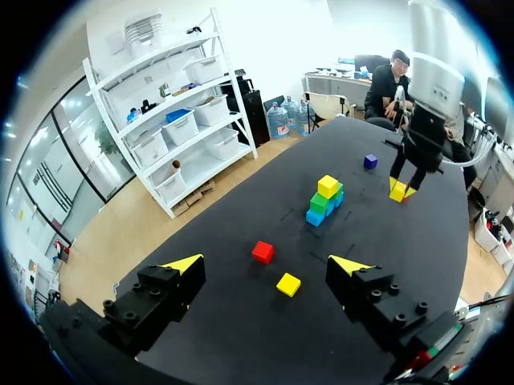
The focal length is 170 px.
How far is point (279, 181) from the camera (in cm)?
47.2
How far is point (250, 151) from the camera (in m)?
2.00
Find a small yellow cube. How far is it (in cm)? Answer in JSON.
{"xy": [397, 194], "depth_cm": 28.1}
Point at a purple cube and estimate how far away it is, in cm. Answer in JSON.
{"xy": [370, 160], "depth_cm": 41.6}
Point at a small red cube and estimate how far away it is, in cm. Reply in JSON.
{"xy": [263, 252], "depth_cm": 30.4}
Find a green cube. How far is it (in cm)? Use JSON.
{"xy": [318, 202], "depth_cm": 32.1}
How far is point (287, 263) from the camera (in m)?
0.31
